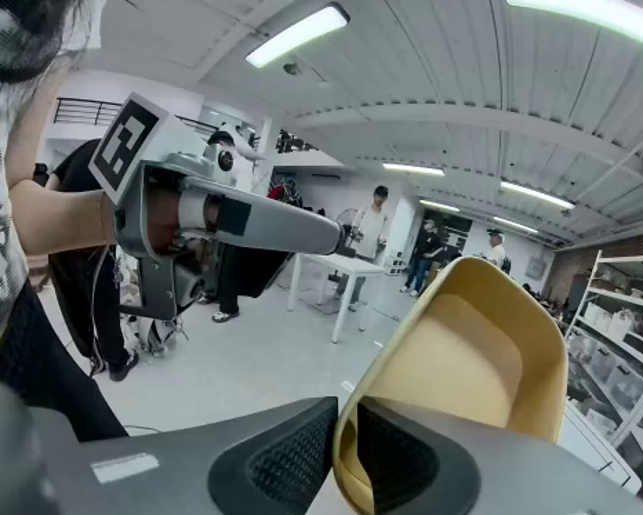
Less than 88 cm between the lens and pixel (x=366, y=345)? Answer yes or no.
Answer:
No
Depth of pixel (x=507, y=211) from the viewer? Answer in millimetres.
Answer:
Roughly 4436 mm
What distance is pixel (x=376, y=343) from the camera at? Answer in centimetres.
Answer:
Roughly 211 cm
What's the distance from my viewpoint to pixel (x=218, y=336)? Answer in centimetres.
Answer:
Roughly 167 cm
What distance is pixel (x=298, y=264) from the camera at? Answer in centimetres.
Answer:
Roughly 237 cm
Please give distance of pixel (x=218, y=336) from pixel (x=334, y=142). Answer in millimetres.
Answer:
Roughly 4611 mm
